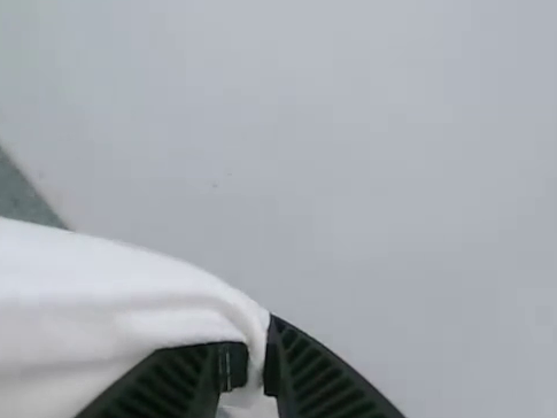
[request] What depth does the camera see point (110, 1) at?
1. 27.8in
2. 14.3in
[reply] 2. 14.3in
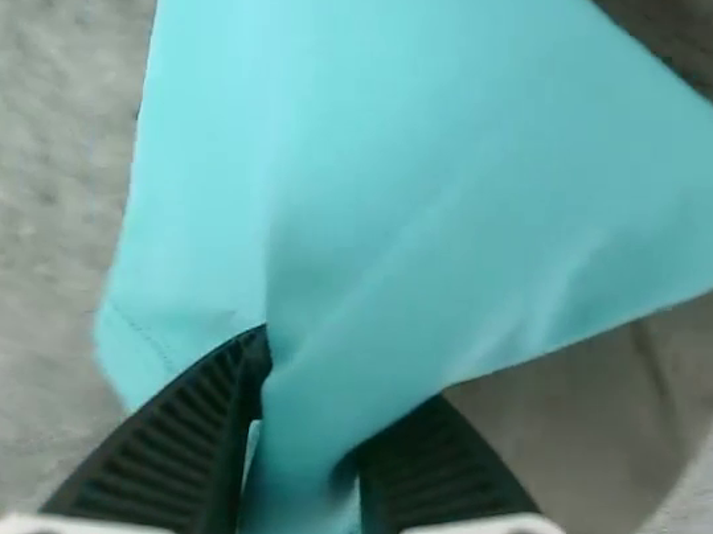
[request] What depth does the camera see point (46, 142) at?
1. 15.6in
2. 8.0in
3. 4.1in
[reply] 2. 8.0in
